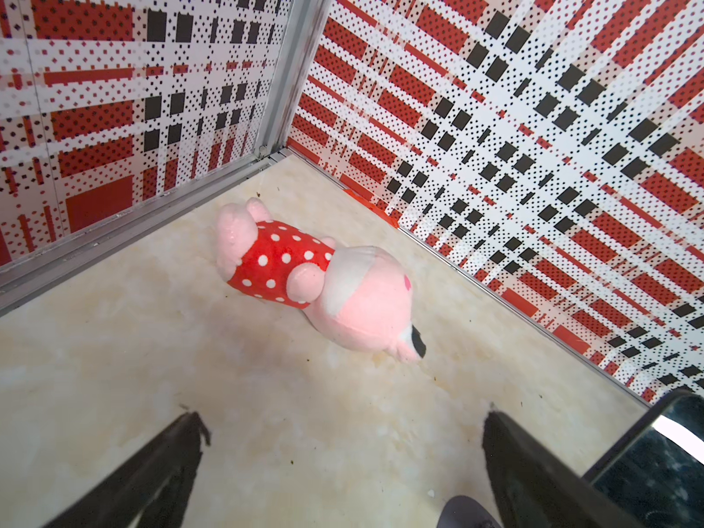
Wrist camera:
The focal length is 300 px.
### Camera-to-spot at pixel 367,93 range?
45.5 centimeters

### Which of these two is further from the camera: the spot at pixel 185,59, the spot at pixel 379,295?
the spot at pixel 185,59

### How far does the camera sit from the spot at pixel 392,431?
26.7 centimeters

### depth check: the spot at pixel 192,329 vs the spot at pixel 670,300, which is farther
the spot at pixel 670,300

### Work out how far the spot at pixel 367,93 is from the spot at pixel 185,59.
25.9 centimeters

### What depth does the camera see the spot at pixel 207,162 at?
41.6 centimeters

